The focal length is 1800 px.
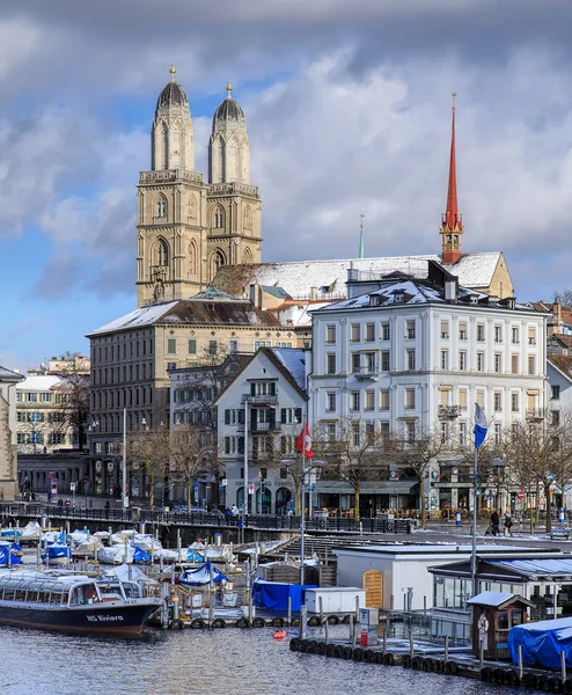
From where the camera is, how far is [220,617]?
75812 mm

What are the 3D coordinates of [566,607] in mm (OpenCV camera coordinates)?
(10188, 9432, 65312)

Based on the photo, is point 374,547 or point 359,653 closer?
point 359,653

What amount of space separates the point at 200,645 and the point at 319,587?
29.1 ft

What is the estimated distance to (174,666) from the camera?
66000 millimetres

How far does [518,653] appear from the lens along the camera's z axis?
58.7 m

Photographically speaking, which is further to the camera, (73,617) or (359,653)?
(73,617)

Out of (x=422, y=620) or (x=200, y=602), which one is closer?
(x=422, y=620)

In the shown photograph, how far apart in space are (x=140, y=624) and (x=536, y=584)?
58.9 feet

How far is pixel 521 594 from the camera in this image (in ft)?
212

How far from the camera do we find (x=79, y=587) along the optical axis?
76250 mm

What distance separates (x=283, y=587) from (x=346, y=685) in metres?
18.2

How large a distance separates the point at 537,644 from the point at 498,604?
9.43ft

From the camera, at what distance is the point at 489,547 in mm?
79000

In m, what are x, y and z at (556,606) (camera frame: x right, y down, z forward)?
(9.72, 9.30, 64.69)

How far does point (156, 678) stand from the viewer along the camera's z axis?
6338 cm

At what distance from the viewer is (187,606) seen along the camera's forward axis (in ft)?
257

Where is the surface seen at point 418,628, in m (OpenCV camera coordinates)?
(4.93, 10.45, 67.00)

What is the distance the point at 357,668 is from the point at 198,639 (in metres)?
11.2

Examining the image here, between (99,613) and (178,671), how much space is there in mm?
10816

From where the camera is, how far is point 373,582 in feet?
251
